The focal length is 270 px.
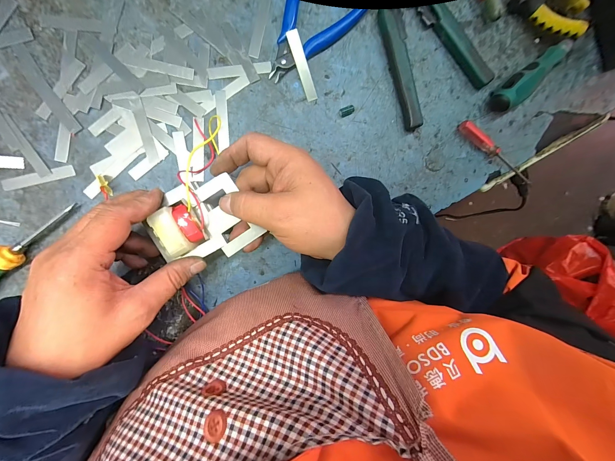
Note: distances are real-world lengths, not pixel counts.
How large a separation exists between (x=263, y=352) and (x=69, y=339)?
0.420 ft

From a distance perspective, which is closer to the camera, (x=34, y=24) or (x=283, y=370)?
(x=283, y=370)

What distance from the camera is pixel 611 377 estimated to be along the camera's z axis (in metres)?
0.14

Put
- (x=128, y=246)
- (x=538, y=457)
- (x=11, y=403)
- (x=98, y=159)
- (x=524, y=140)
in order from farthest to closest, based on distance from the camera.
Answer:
1. (x=524, y=140)
2. (x=98, y=159)
3. (x=128, y=246)
4. (x=11, y=403)
5. (x=538, y=457)

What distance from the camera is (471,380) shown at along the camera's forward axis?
15.6 centimetres

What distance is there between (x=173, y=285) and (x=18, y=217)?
7.58 inches

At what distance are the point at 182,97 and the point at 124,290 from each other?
198mm

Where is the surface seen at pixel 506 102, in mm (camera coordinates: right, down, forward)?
(221, -142, 297)

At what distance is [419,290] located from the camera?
0.24m

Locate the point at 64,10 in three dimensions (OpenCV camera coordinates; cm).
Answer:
(-23.3, -21.1, 25.6)

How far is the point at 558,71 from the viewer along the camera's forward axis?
328 mm

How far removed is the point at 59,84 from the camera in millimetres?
260

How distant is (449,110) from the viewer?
31.5cm

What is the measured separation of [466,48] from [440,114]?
0.233 ft

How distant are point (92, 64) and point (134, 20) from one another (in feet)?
0.20

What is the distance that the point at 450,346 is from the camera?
0.548ft

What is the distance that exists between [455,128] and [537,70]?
99mm

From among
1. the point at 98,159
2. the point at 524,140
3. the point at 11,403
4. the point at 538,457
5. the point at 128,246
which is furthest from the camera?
the point at 524,140

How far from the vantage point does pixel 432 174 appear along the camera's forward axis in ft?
1.05

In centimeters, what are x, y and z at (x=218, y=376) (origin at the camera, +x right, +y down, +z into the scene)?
(-6.6, 10.9, 19.8)

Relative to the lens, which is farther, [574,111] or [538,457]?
[574,111]

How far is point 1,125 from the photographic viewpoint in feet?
0.85
